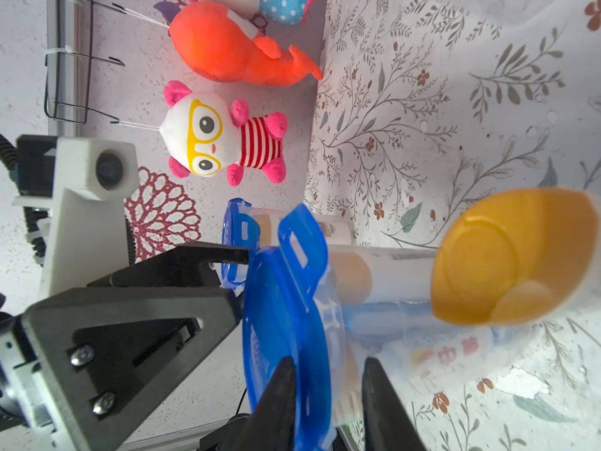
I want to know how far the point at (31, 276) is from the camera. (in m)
Approximately 0.507 meters.

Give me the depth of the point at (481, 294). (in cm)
Approximately 6.5 centimeters.

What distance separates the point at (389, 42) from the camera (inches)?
Approximately 11.6 inches.

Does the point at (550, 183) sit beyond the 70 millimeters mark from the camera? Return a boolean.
True

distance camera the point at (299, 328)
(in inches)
Approximately 4.0 inches.

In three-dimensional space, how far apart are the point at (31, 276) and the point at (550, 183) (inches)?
Approximately 26.8 inches.

